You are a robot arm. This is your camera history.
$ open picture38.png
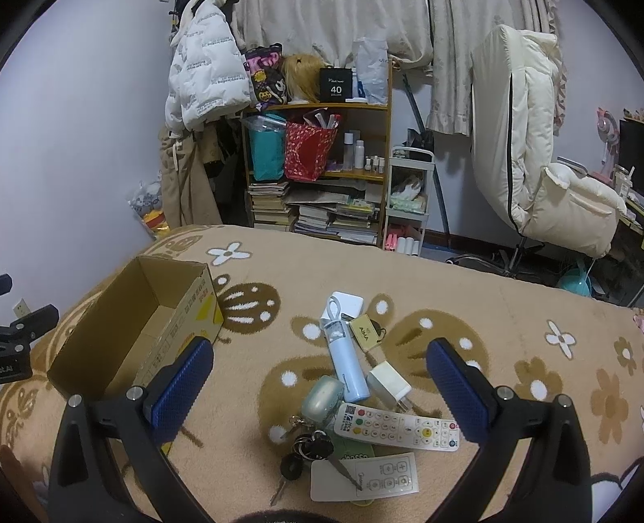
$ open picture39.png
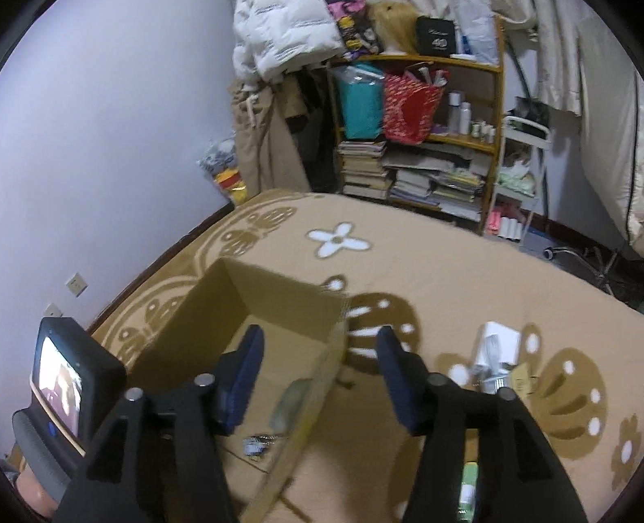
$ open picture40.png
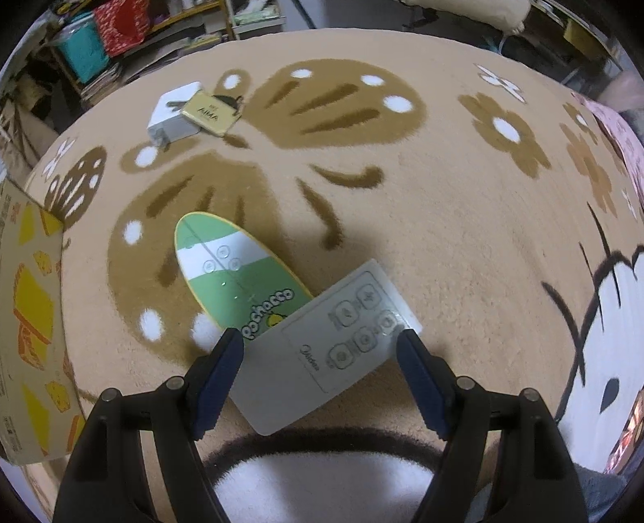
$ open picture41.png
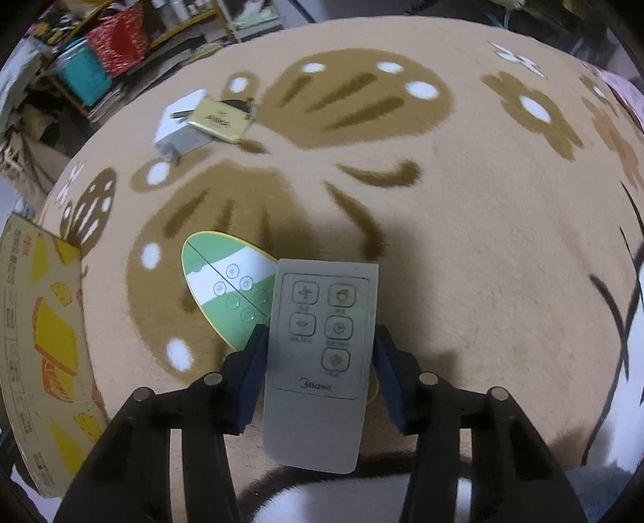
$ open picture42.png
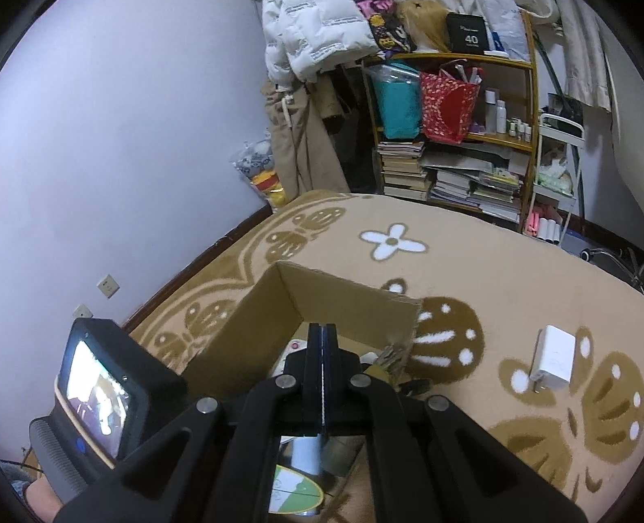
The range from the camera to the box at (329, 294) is 9.2 inches.
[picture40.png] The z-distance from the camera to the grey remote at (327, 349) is 5.1 inches.
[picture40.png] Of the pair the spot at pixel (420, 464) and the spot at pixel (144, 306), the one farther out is the spot at pixel (144, 306).
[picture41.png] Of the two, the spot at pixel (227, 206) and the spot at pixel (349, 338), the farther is the spot at pixel (227, 206).
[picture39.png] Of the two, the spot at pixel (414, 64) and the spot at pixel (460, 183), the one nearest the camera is the spot at pixel (414, 64).
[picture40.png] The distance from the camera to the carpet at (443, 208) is 6.3 inches.
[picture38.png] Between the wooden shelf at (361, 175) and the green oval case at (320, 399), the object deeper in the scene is the wooden shelf.
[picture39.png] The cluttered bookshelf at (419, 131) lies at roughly 30.3 inches from the camera.
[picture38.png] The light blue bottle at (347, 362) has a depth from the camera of 11.2 inches.
